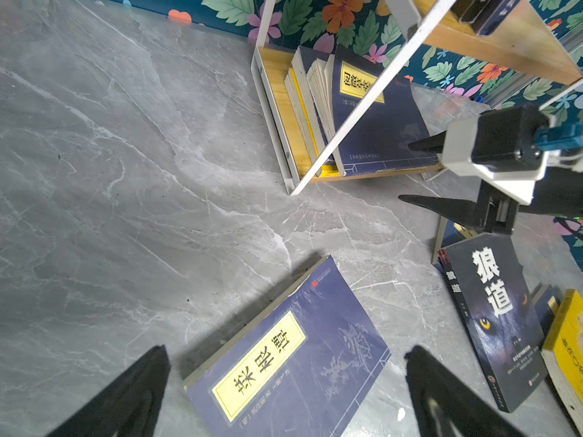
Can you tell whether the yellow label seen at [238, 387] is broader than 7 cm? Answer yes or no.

No.

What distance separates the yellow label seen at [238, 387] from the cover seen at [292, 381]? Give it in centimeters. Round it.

5 cm.

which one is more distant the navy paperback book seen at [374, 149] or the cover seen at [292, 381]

The navy paperback book.

